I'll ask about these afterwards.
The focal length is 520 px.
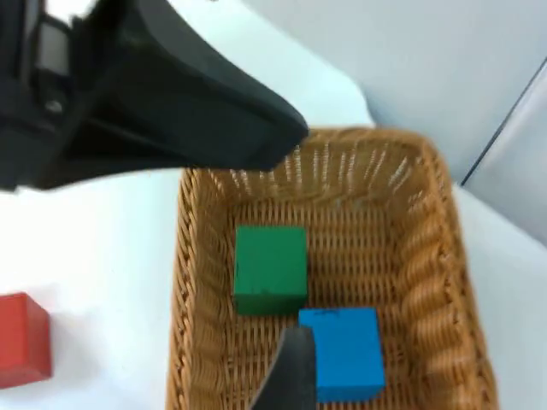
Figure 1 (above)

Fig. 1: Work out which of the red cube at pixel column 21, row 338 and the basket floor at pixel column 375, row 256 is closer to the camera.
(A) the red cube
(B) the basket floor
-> (A)
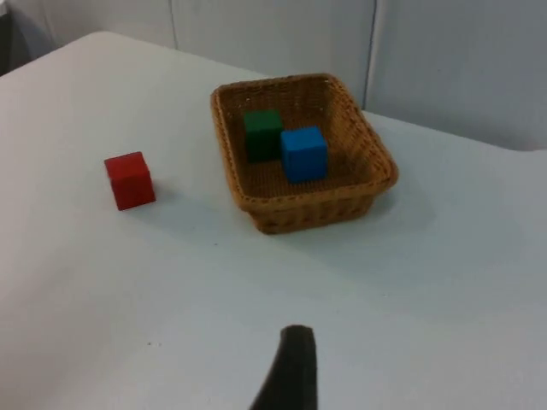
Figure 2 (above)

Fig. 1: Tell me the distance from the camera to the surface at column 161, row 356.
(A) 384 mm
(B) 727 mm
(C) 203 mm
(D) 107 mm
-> (A)
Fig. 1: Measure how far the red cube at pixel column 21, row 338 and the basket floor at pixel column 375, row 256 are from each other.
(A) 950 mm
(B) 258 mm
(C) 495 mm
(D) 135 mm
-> (B)
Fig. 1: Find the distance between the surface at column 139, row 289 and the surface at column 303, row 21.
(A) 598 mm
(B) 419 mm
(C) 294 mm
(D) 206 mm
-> (C)
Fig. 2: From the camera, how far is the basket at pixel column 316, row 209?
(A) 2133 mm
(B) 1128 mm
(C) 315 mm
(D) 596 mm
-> (D)
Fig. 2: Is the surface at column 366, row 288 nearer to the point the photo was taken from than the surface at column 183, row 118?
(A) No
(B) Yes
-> (B)
